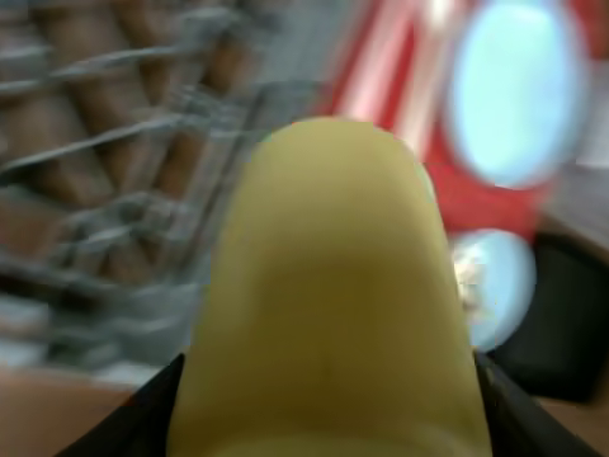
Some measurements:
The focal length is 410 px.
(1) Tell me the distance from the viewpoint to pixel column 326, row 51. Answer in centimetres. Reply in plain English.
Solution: It's 29.8 cm away.
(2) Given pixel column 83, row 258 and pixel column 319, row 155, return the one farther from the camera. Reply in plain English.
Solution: Pixel column 83, row 258 is deeper.
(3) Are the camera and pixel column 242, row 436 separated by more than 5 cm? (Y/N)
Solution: Y.
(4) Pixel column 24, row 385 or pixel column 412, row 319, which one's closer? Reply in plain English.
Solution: Pretty sure it's pixel column 412, row 319.
